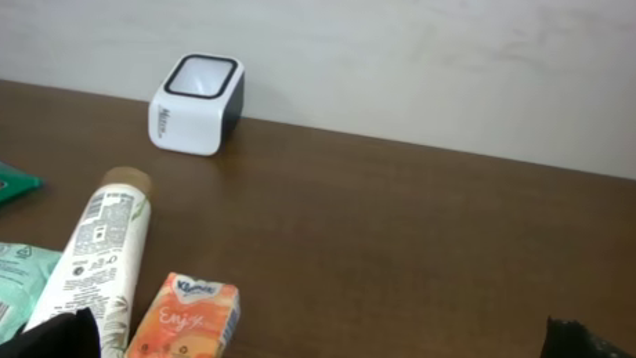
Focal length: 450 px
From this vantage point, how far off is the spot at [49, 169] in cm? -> 47.6 cm
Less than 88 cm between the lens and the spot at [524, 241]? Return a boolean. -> true
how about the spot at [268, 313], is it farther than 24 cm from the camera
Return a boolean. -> true
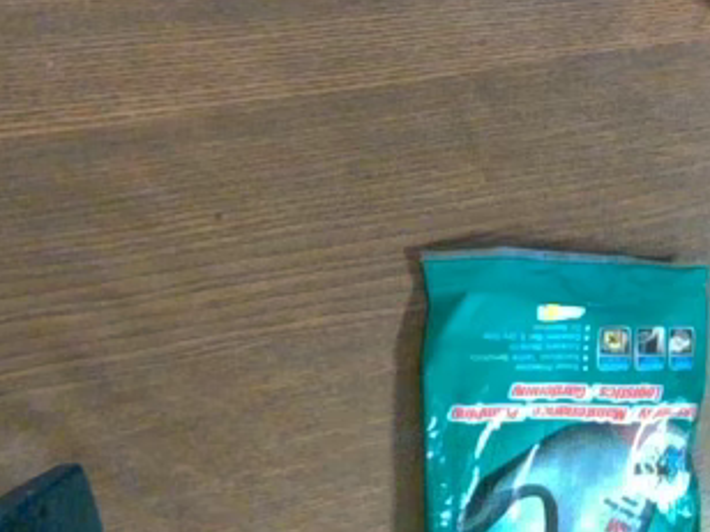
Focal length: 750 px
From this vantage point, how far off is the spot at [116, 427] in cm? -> 33.3 cm
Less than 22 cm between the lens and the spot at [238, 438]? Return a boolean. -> false
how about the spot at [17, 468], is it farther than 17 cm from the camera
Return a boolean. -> true
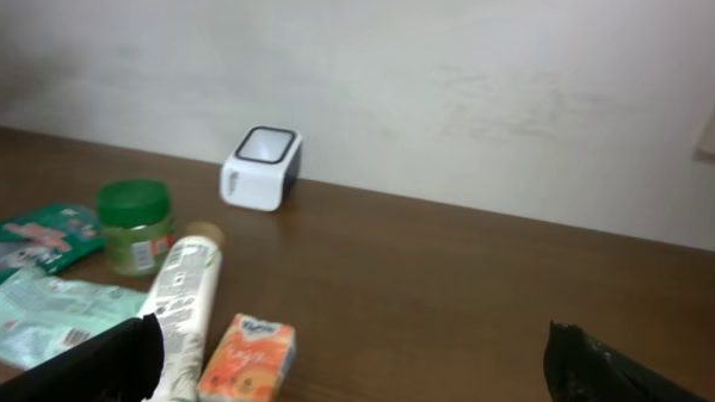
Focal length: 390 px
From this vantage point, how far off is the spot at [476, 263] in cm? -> 48.4 cm
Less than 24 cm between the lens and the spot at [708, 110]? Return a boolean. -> false
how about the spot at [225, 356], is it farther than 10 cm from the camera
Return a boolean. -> true
